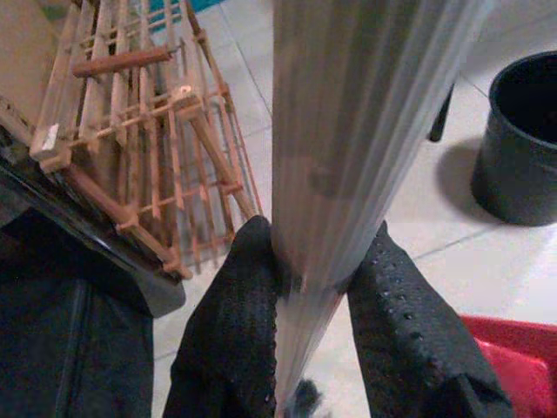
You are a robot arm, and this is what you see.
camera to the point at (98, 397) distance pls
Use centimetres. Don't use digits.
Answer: Sixty-one centimetres.
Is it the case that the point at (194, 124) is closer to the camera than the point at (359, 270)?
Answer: No.
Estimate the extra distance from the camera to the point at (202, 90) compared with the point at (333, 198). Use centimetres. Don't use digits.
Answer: Forty-six centimetres.
